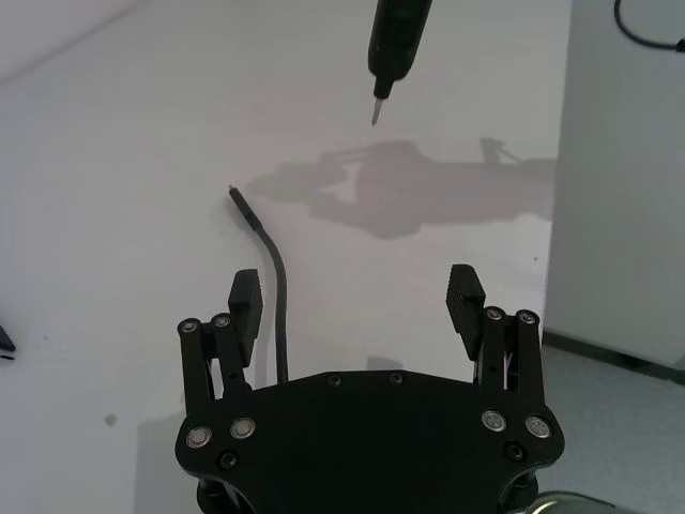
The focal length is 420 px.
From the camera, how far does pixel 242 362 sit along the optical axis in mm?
136

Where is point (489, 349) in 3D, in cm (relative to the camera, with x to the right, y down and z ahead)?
(4.8, 3.0, 13.7)

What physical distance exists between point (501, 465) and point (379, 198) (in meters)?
0.200

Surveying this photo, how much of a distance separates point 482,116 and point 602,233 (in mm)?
708

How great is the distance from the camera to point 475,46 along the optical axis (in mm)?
405

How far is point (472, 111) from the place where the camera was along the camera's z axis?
1.092 ft

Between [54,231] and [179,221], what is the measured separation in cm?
8.0

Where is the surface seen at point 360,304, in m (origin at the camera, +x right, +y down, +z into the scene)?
(0.010, 0.024, 0.221)

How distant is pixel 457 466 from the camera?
9.1 cm

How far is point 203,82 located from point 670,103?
0.715 metres

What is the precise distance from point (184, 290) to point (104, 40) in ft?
1.288

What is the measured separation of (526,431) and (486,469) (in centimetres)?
1.6

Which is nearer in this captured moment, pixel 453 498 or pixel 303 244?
pixel 453 498

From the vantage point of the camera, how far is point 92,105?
1.210ft

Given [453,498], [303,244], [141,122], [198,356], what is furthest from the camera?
[141,122]

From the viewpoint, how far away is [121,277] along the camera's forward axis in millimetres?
238

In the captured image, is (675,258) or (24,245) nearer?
(24,245)

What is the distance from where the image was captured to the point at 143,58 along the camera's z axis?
0.427m

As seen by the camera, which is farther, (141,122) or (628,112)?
(628,112)

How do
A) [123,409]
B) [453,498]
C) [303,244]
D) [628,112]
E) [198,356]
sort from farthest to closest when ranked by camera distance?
[628,112], [303,244], [123,409], [198,356], [453,498]

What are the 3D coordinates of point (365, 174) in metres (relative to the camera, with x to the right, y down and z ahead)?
(0.016, -0.058, 0.290)

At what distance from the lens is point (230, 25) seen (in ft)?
1.553

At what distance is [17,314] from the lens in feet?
0.741
